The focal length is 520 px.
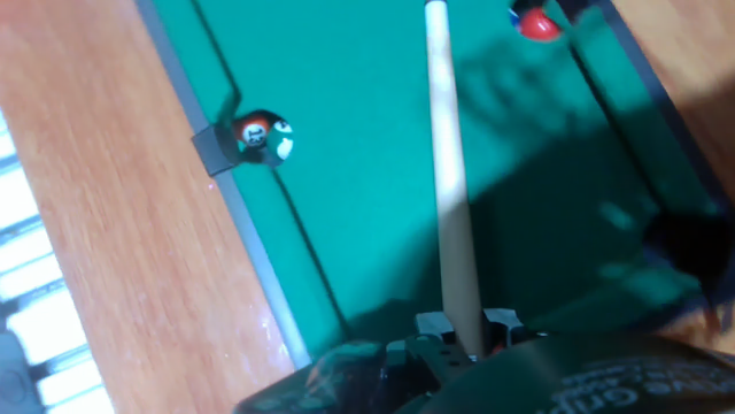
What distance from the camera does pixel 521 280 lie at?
271 millimetres

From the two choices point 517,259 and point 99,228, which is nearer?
point 517,259

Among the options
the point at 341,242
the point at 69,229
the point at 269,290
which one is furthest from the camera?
the point at 69,229

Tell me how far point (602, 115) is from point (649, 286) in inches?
3.69

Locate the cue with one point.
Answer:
(446, 173)

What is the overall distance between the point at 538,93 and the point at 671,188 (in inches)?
3.31

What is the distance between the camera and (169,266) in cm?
32.7

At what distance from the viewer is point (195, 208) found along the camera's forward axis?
33.2 centimetres

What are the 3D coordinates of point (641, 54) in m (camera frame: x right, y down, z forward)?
(0.138, -0.081, 0.272)

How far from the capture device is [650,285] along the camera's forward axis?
25.6 cm

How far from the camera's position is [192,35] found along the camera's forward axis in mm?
276

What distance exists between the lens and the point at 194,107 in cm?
26.9

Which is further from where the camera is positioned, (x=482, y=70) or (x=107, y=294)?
(x=107, y=294)

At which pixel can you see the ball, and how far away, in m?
(262, 136), 0.311 m

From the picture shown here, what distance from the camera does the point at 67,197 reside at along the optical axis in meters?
0.333

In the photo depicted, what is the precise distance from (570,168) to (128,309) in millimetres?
274

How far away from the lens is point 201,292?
324 millimetres

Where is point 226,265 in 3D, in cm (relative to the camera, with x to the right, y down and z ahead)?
(-9.3, 3.4, 32.7)

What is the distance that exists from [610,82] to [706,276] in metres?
0.109
